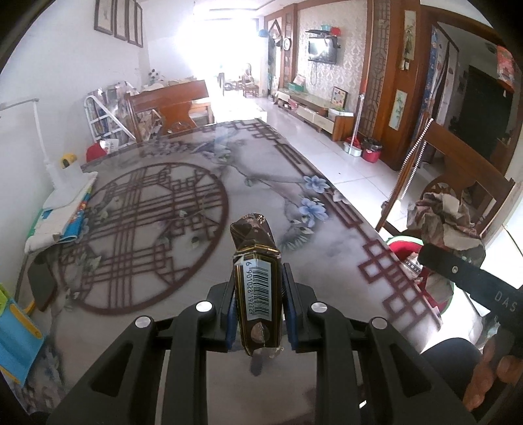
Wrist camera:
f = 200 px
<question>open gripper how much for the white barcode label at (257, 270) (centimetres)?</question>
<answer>roughly 1.1 centimeters</answer>
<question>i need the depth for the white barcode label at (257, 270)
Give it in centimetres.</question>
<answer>roughly 8.1 centimeters</answer>
